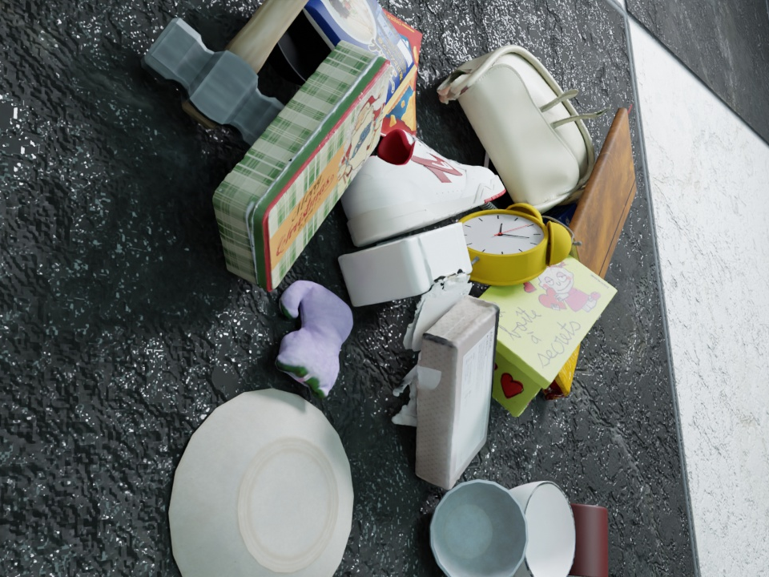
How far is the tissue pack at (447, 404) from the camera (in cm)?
73.2
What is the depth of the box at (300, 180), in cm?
62.1
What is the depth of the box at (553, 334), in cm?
86.1
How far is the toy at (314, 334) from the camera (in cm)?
65.6
